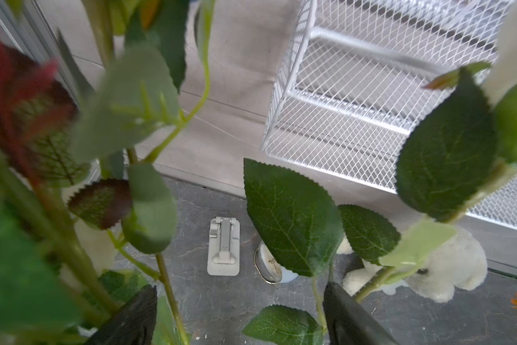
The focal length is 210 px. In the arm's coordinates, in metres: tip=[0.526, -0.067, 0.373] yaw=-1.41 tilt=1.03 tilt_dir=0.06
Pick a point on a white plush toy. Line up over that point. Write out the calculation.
White plush toy: at (454, 267)
Where the gripper would land: (207, 313)
Offset right in the picture ≈ 0.333 m
Offset up in the picture ≈ 0.048 m
Picture right, in the arm's axes = (cos(yaw), sin(yaw)) = (cos(-1.41), sin(-1.41)) = (0.160, -0.987)
Picture up, in the arm's axes = (-sin(yaw), cos(yaw)) = (0.987, 0.160)
Move = offset right × picture right + offset up × picture up = 0.333 × (0.160, -0.987) + 0.048 × (0.987, 0.160) = (0.101, -0.321) m
Target = tip + move = (0.526, -0.067) + (0.101, -0.321) = (0.627, -0.388) m
Length of the move = √(0.101² + (-0.321)²) = 0.337 m
Lined up before moving (within 0.02 m)? 0.337 ≥ 0.02, so no
